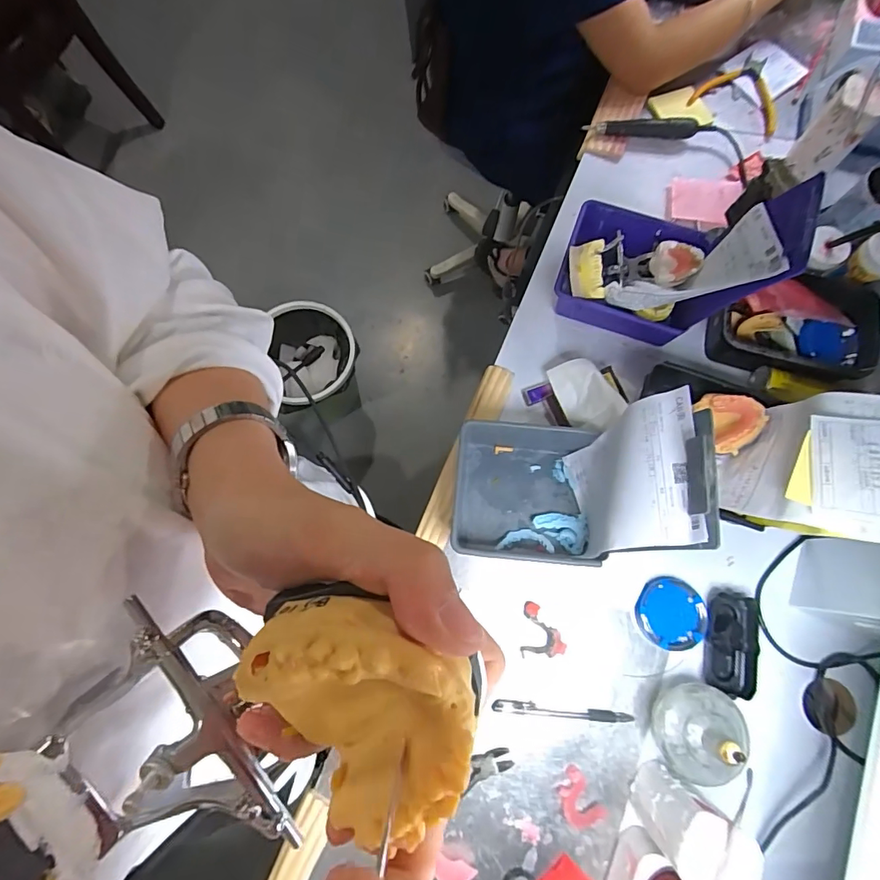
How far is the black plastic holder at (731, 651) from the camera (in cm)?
54.2
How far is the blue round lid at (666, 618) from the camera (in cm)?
55.8
